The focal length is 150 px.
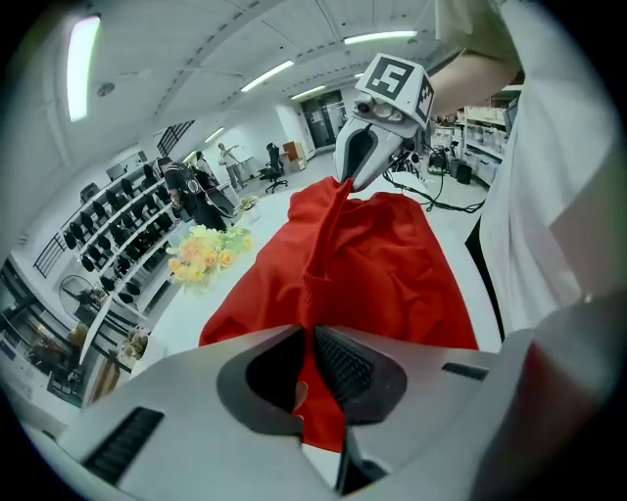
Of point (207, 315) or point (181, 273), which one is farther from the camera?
point (181, 273)

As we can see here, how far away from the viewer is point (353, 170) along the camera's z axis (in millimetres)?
216

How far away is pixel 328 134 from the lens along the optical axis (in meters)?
5.606

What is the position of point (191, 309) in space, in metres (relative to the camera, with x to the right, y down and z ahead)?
(-0.250, 0.126, 0.247)

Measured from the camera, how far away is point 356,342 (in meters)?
0.075

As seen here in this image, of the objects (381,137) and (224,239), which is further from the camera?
(224,239)

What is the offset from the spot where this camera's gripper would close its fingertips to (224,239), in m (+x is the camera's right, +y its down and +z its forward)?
(-0.224, -0.081, 0.231)

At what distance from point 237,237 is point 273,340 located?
324 millimetres

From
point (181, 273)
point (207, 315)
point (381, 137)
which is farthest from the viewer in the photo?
point (181, 273)

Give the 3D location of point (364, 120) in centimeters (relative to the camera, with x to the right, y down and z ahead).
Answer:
(8.0, -19.1, 16.7)

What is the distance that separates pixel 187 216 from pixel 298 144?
14.941 feet

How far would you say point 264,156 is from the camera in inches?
185.19

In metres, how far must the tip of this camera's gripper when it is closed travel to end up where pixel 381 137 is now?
0.232

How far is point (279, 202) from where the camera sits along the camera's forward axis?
52.6cm

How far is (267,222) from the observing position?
422mm

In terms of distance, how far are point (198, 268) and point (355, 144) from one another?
0.406 metres

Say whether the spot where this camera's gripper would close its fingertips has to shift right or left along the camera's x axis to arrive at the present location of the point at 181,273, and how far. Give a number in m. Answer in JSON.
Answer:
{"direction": "left", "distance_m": 0.316}

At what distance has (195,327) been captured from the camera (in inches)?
8.37

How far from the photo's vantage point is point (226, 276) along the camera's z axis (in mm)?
291

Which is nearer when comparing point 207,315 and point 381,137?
point 381,137

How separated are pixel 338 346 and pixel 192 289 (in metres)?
0.367

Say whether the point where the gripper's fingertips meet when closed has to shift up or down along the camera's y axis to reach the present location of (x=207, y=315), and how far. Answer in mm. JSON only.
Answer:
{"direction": "down", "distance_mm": 68}

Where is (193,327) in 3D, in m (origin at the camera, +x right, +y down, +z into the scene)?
(-0.219, 0.145, 0.214)

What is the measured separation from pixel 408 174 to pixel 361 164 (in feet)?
1.215

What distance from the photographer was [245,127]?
4.059 metres

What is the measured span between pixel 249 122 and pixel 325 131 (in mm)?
3376

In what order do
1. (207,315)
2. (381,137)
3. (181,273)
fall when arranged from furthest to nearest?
(181,273) > (207,315) > (381,137)
